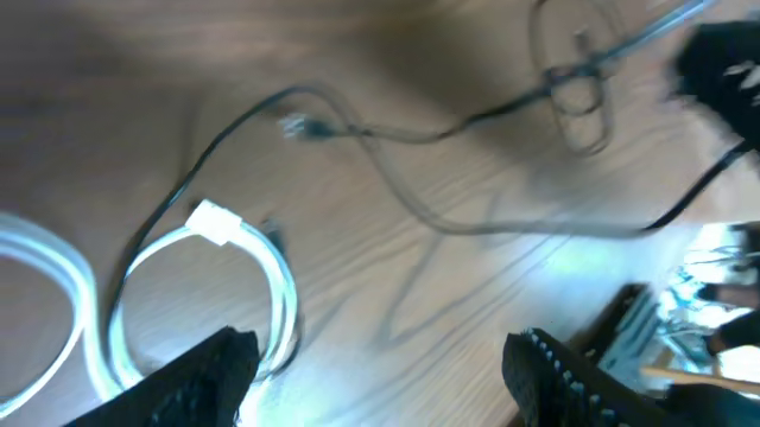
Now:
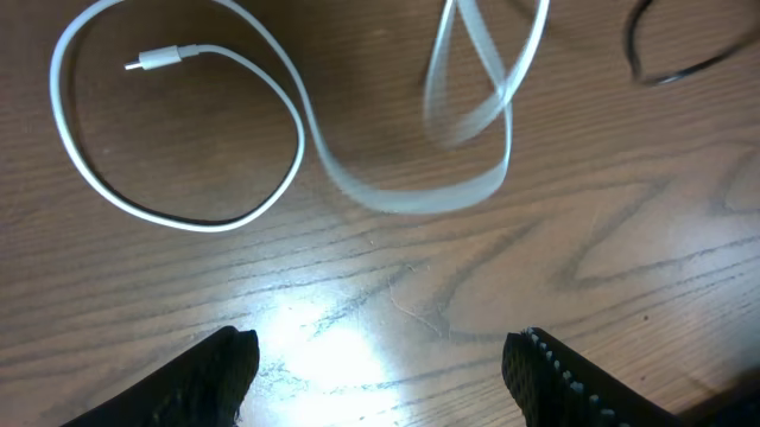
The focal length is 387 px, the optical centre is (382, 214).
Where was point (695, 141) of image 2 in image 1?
[452, 200]
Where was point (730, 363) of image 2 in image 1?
hidden
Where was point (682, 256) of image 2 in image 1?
[472, 289]
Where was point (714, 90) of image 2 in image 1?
[453, 160]
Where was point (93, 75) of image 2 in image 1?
out of view
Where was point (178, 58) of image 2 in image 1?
out of view
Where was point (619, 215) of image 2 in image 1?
[411, 273]
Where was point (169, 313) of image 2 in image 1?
out of view
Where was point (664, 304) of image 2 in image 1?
[471, 332]
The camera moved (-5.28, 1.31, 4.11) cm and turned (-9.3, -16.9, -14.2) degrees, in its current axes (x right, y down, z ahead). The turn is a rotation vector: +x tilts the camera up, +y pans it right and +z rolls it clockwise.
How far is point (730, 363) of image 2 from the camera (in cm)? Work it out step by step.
In image 1: hidden, so can't triangulate
Depth: about 31.4 cm
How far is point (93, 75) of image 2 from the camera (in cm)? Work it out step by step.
In image 1: out of view, so can't triangulate
Depth: about 17.0 cm
